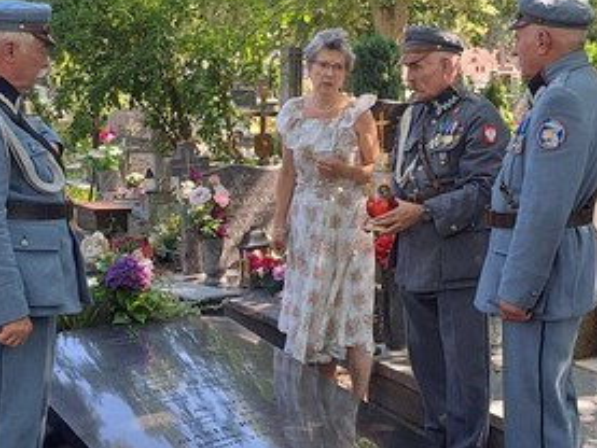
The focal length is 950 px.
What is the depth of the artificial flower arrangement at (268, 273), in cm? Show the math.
Edges: (267, 247), (267, 292)
True size: about 32.9 cm
Size in the image = 292 - 247 = 45 px
Depth = focal length * true size / size in the image = 950 * 32.9 / 45 = 694.6 cm
